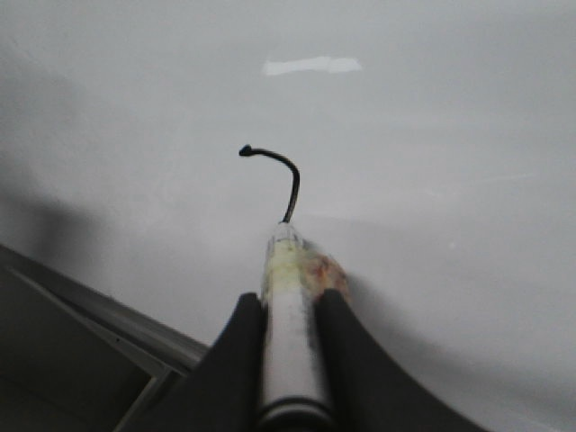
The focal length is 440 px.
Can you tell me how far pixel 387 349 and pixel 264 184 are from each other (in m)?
0.091

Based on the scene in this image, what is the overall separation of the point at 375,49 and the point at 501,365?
4.86 inches

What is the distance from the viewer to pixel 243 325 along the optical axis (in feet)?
0.311

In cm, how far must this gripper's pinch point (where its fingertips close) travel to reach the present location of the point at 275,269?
1.8

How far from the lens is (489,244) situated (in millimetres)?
157

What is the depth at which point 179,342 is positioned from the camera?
0.876 feet

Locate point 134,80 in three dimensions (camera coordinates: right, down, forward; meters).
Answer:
(-0.086, -0.069, 0.242)

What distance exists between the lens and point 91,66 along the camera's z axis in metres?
0.262

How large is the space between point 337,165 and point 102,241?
19.4 cm

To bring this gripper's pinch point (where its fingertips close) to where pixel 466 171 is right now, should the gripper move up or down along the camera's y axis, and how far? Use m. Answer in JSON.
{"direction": "up", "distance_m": 0.044}

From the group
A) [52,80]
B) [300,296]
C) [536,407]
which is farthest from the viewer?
[52,80]

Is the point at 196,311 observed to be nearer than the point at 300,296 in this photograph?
No

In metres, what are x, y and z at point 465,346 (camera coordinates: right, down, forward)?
(0.066, 0.052, 0.167)

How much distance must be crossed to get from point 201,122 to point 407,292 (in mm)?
125

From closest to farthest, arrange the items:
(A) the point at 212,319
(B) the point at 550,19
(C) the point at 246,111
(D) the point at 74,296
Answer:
1. (B) the point at 550,19
2. (C) the point at 246,111
3. (A) the point at 212,319
4. (D) the point at 74,296

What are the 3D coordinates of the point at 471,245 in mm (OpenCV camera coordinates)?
(65, 14, 160)

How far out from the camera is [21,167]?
0.351 meters

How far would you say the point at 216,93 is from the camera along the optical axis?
0.679ft

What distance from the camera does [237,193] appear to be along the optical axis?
213 millimetres

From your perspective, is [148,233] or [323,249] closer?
[323,249]

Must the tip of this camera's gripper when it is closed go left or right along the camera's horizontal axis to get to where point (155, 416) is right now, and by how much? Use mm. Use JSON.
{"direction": "left", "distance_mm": 21}

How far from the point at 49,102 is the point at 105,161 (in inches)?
2.74

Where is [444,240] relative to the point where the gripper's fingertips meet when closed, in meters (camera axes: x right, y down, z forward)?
(0.056, -0.019, 0.047)

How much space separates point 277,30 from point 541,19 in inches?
3.74

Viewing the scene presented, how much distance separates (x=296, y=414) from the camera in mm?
75

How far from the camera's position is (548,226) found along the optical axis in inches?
5.75

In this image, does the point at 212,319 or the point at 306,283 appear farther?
the point at 212,319
